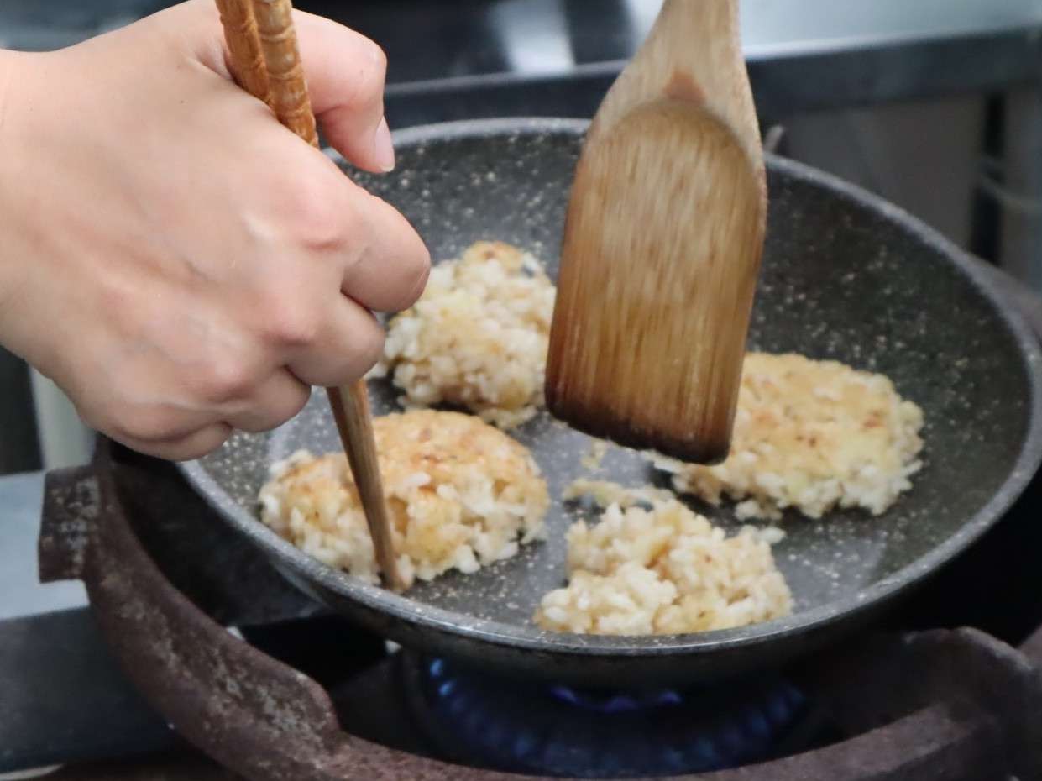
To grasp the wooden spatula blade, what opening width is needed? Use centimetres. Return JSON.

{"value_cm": 5.6}

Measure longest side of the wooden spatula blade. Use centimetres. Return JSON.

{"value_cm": 10.1}

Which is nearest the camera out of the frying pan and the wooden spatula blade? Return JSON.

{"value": "wooden spatula blade"}

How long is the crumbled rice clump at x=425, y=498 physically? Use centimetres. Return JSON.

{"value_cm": 8.7}

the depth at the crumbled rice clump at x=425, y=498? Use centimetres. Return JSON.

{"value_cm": 68.0}

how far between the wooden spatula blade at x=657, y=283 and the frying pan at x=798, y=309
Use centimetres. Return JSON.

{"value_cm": 14.3}

